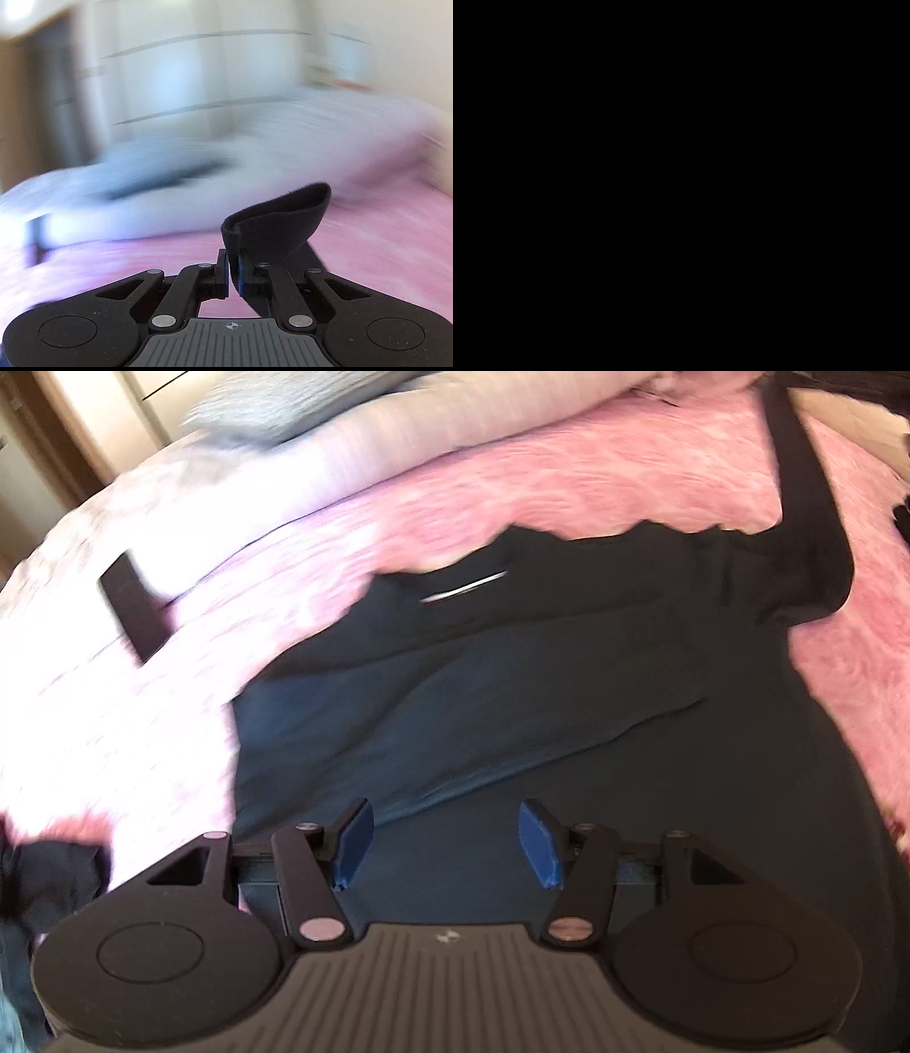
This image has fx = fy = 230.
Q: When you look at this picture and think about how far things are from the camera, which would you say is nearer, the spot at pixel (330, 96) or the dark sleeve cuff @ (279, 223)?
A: dark sleeve cuff @ (279, 223)
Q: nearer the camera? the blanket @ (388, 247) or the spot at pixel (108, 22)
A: blanket @ (388, 247)
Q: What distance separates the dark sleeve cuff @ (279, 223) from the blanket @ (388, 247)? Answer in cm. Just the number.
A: 37.7
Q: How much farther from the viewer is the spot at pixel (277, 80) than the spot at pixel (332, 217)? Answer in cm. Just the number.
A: 109.8
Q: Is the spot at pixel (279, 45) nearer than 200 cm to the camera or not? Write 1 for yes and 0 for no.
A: 1
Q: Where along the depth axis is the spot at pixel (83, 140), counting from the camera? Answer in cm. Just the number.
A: 176.4
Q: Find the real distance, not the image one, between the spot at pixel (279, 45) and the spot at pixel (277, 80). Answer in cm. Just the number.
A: 28.5
